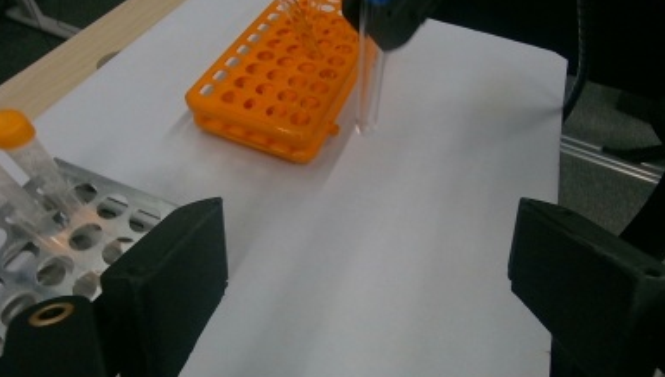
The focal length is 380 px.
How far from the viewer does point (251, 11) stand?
0.502m

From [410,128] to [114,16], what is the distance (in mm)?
433

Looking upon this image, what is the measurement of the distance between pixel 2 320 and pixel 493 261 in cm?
32.9

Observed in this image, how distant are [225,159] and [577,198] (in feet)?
4.161

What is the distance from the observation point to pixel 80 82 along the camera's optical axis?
1.415 feet

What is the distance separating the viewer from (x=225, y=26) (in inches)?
18.79

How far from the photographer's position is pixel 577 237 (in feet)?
0.245

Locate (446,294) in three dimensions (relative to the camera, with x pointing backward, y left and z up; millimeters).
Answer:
(-293, -90, -84)

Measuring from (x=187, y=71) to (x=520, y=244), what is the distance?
0.419 metres

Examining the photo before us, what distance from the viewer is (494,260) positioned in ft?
1.032

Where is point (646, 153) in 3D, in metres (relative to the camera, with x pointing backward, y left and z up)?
(-1.250, -1.061, 0.120)

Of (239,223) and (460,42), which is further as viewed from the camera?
(460,42)

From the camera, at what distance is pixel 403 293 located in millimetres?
292

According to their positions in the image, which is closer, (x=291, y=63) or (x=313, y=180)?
(x=313, y=180)

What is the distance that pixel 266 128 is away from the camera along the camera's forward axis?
32.0cm

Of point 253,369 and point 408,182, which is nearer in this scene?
point 253,369

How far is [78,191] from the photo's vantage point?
0.790ft
